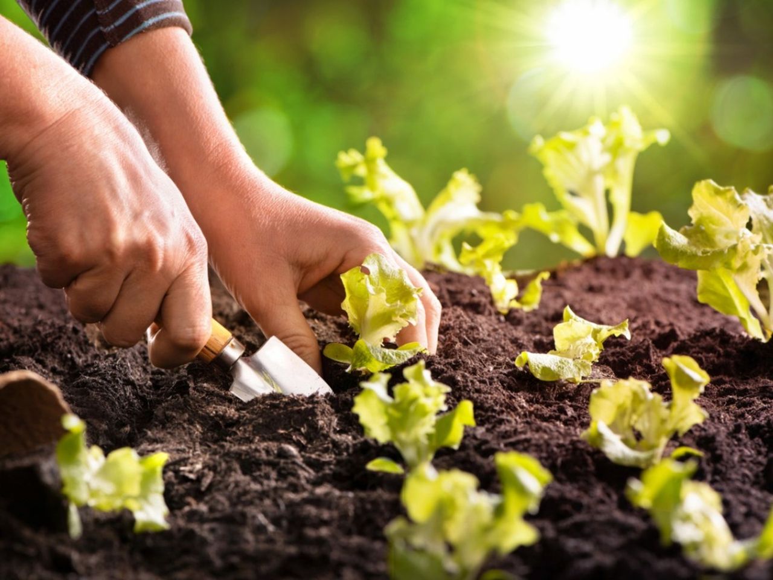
**Question:** Distance, the gardening trowel at (261, 367) to the lettuce seedling at (439, 223)? Report lengths in centimetres.
**Answer:** 49.7 cm.

**Question:** Point (395, 328) is how far from point (34, 182)? Report lengths in centimetres.
**Answer:** 29.1 cm.

**Question:** Distance, point (130, 310) to point (522, 304)? Report lengths in centimetres.
**Answer:** 42.0 cm.

**Question:** Which is closer: the gardening trowel, the lettuce seedling at (439, 223)?
**Answer:** The gardening trowel.

**Question:** Estimate the camera's range to point (522, 304). Report lengths in centimetres.
**Answer:** 117.5 cm.

**Question:** How far away from the viewer does point (395, 328) sit? Report lengths in centimetres.
**Answer:** 94.3 cm.

**Question:** Estimate depth: point (34, 182). Report lengths in centimetres.
**Answer:** 85.5 cm.

